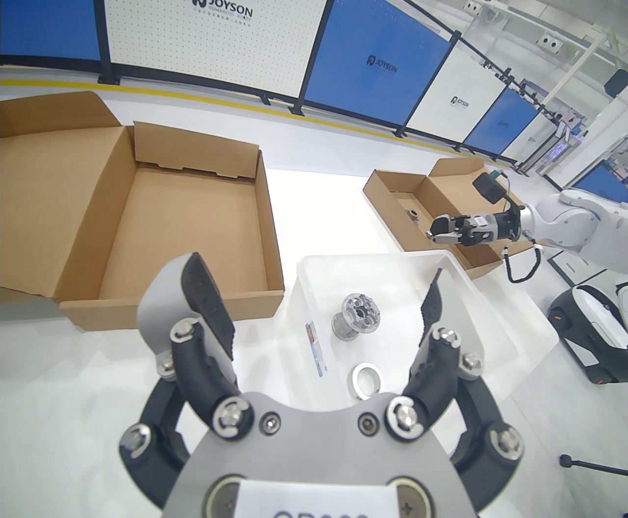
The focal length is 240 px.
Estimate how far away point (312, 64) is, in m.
1.792
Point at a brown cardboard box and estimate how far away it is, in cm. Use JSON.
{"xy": [94, 213], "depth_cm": 28.2}
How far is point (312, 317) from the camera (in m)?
0.264
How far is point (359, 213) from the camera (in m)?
0.557
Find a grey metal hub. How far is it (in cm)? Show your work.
Location: (358, 315)
Edge pixels: (332, 324), (376, 307)
Apparent span = sqrt((376 - 332)^2 + (324 - 307)^2) = 47 px
Actual span: about 7.0 cm
Distance = focal length * actual span / apparent span = 240 * 7.0 / 47 = 35.7 cm
